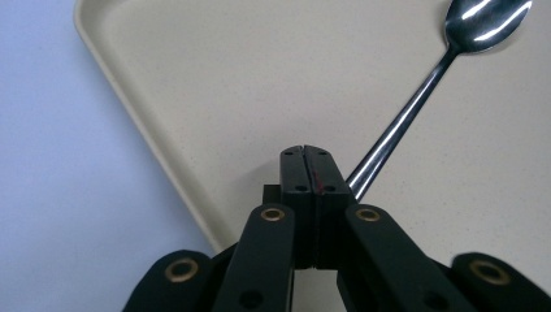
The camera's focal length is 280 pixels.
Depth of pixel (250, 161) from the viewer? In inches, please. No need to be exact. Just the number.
5
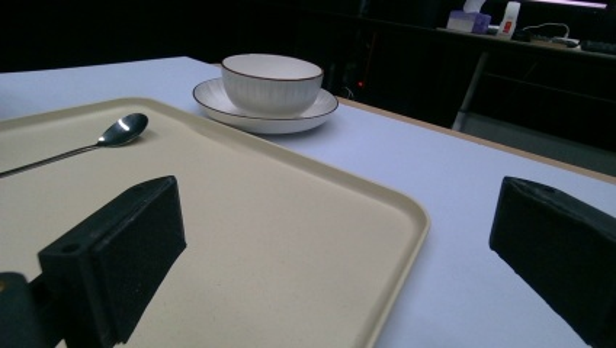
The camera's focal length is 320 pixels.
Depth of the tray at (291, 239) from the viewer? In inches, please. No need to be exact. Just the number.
8
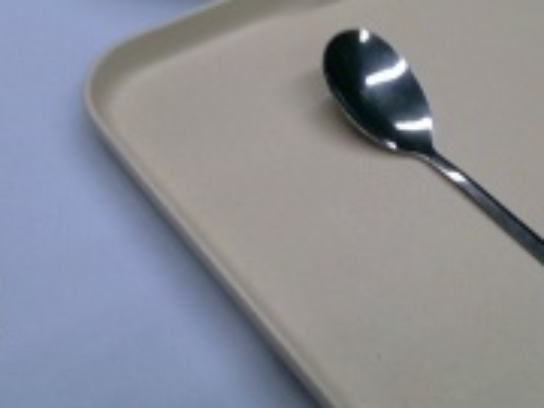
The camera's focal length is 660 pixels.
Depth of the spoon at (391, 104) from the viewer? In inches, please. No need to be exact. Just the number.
9
